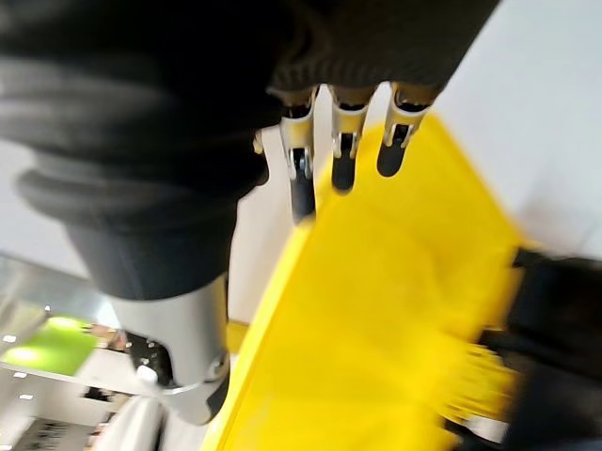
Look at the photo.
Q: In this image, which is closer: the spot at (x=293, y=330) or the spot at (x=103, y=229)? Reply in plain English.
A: The spot at (x=103, y=229), by the look of it.
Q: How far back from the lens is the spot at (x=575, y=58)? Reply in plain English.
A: I'd estimate 37.4 cm.
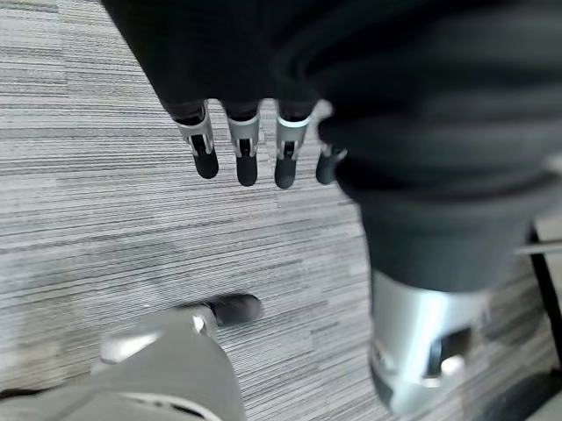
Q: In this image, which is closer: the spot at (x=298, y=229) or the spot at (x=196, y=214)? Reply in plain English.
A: The spot at (x=196, y=214), by the look of it.
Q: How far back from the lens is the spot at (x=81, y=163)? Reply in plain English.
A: I'd estimate 53.9 cm.
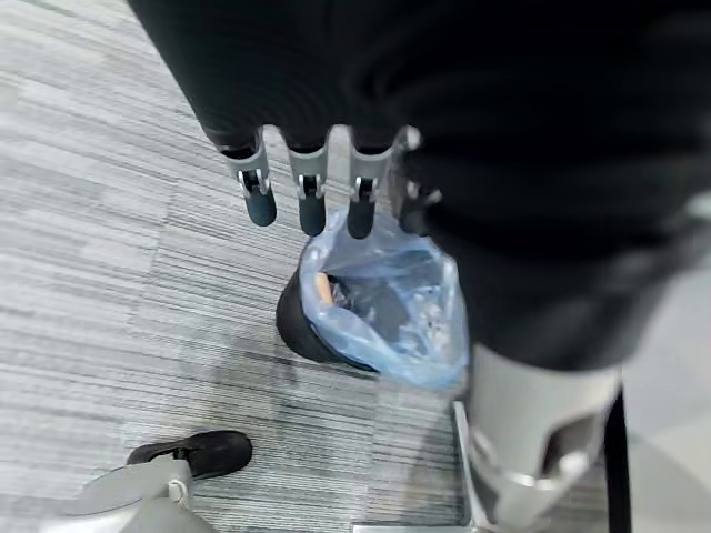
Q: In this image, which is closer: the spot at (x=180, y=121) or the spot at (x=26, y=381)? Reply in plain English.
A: The spot at (x=26, y=381), by the look of it.
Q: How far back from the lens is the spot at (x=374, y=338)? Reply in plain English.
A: I'd estimate 37.9 cm.
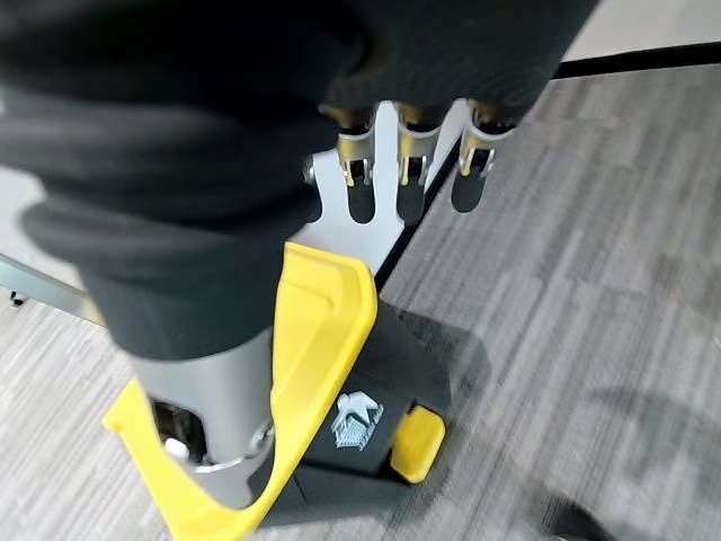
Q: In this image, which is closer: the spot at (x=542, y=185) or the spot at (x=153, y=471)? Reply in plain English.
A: The spot at (x=153, y=471), by the look of it.
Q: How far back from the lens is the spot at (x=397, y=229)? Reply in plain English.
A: I'd estimate 92.1 cm.
